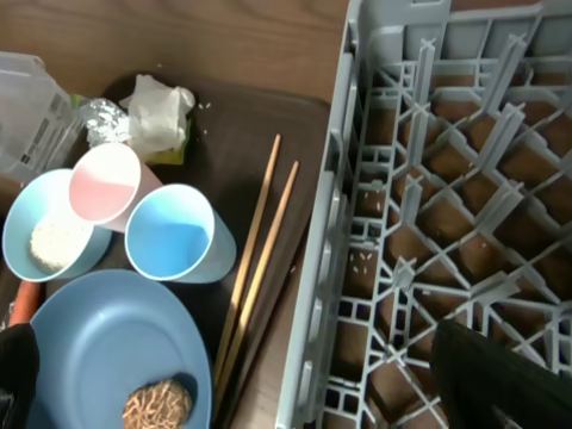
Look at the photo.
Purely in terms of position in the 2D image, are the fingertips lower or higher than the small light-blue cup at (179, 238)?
Lower.
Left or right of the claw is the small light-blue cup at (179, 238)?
Left.
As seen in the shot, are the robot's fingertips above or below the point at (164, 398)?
Above.
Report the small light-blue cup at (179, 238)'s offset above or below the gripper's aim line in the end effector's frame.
Down by 10.0 cm.
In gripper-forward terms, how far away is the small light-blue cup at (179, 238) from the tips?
24.3 cm.
